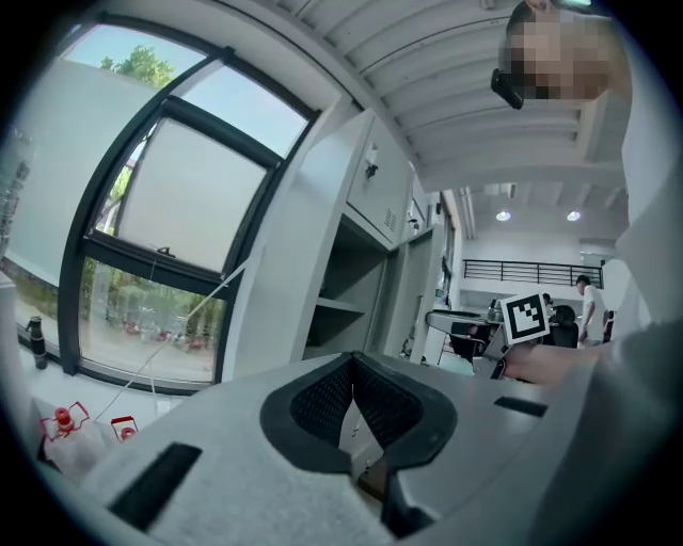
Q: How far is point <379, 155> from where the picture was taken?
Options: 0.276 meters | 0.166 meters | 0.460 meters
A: 0.460 meters
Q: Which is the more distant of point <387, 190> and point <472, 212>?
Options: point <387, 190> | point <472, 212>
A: point <472, 212>
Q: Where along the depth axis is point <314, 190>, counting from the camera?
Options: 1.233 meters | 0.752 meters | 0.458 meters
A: 0.458 meters
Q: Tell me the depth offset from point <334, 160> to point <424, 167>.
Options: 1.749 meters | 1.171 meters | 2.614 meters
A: 1.171 meters
